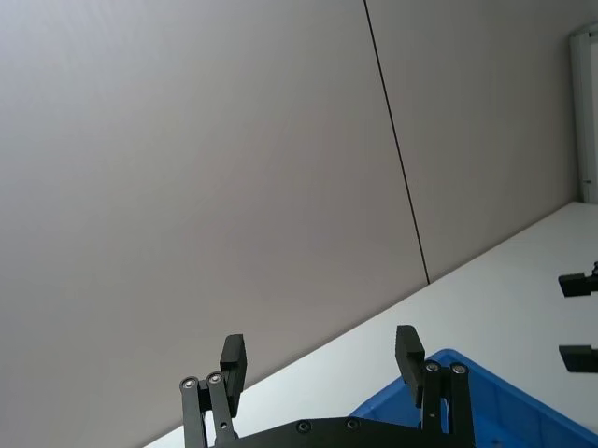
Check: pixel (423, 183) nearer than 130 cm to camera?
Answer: Yes.
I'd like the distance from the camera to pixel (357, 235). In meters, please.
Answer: 0.61 m.
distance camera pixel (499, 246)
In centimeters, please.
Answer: 73 cm.
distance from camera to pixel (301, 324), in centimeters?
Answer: 59 cm.
